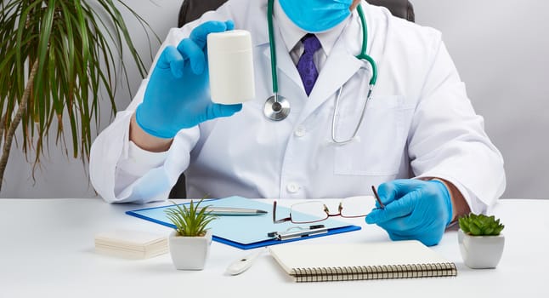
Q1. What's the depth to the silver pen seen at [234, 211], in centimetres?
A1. 142

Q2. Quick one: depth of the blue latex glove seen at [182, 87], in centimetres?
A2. 140

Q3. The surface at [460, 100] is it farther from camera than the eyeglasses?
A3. Yes.

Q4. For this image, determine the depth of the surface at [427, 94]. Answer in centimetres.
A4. 171

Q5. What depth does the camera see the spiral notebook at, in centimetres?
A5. 118

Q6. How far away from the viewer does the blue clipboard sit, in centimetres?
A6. 136

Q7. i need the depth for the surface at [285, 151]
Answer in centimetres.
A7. 164

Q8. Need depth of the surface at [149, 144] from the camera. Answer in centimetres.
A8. 152

